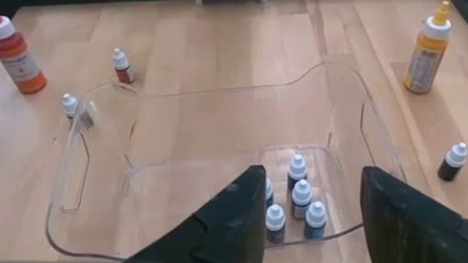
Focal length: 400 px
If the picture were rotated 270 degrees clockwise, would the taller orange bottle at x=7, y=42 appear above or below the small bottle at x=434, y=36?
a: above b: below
b: below
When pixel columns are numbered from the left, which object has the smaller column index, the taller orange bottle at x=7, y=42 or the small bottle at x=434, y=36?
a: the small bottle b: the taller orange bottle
b: the taller orange bottle
